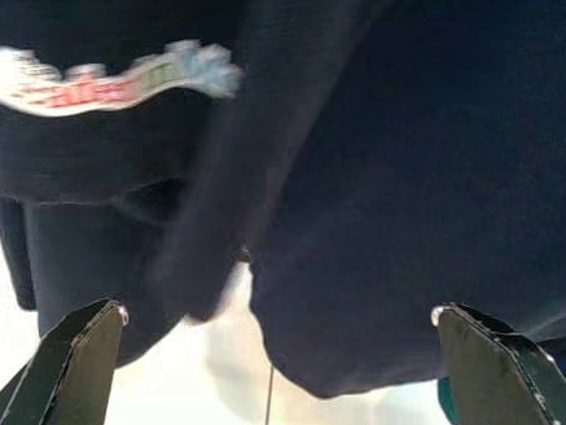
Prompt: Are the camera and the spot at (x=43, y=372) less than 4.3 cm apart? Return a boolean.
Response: False

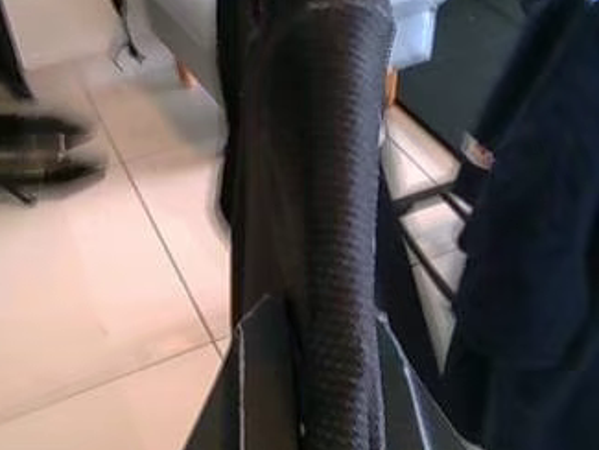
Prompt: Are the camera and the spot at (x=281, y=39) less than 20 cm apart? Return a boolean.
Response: True

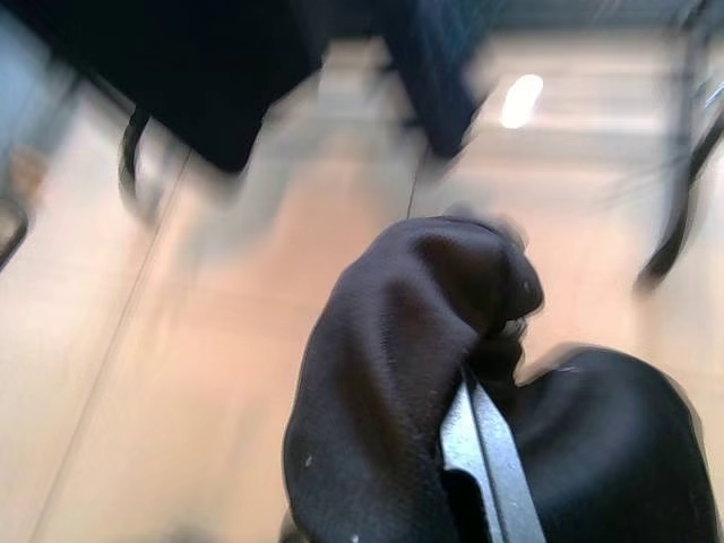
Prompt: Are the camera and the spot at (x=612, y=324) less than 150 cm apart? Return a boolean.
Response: True

